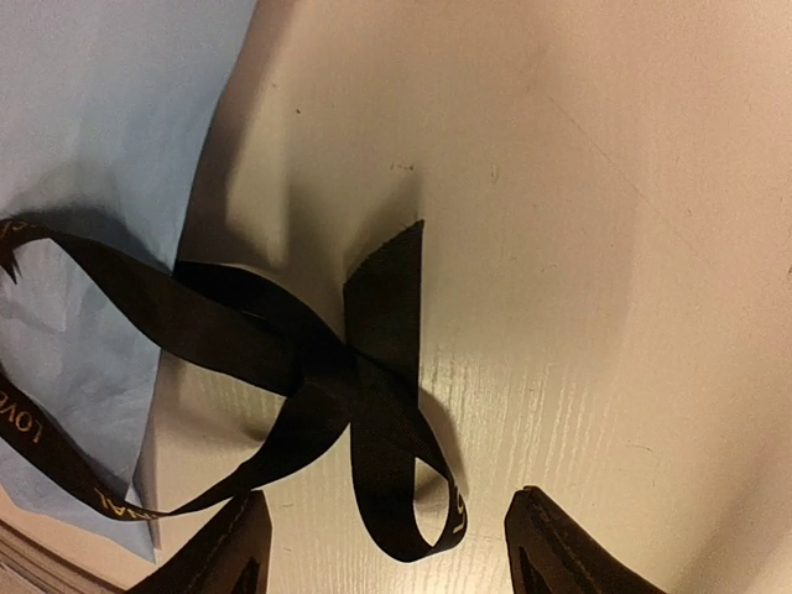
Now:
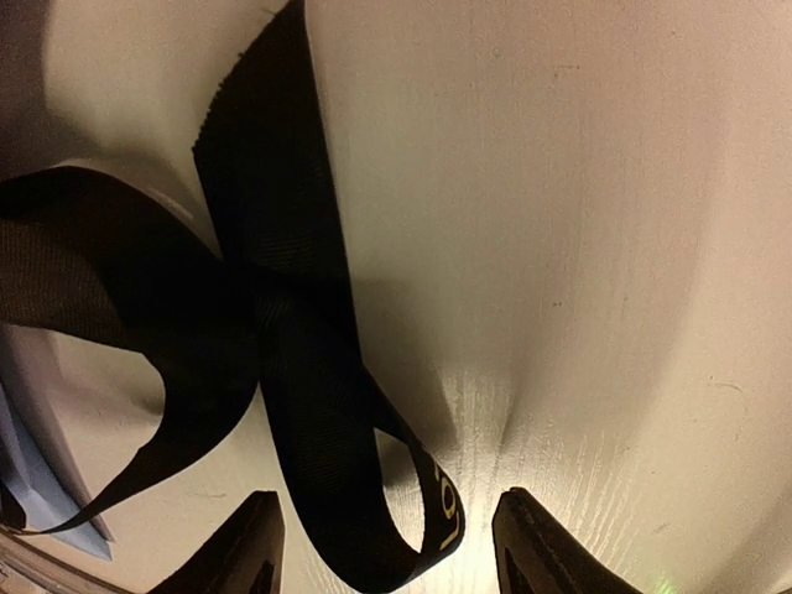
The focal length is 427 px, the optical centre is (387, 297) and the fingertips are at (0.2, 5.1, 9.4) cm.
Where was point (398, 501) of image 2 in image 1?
[420, 515]
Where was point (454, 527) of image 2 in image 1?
[462, 522]
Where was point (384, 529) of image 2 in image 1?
[410, 524]
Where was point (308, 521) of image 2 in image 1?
[363, 508]
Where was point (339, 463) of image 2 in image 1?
[390, 480]
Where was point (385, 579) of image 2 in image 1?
[410, 554]
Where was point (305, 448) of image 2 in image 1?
[371, 470]
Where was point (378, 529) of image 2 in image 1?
[407, 523]
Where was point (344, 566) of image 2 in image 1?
[385, 542]
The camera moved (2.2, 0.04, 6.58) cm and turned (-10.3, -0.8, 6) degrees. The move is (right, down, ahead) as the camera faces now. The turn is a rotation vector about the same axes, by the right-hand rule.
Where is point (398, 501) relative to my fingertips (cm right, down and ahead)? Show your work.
In image 1: (420, 515)
Lens distortion: too large to triangulate
Depth ≈ 11.3 cm
Right of the camera ≈ 0.3 cm
Down from the camera ≈ 5.8 cm
From the fingertips = (right, down, depth) - fingertips = (0.3, 5.8, 11.3) - (0.2, 5.1, 9.4) = (0.1, 0.7, 1.9) cm
Between the fingers? maybe
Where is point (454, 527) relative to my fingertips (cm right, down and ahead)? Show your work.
In image 1: (462, 522)
Lens distortion: too large to triangulate
Depth ≈ 9.1 cm
Right of the camera ≈ 1.6 cm
Down from the camera ≈ 5.5 cm
From the fingertips = (right, down, depth) - fingertips = (1.6, 5.5, 9.1) - (0.2, 5.1, 9.4) = (1.4, 0.4, -0.3) cm
Between the fingers? yes
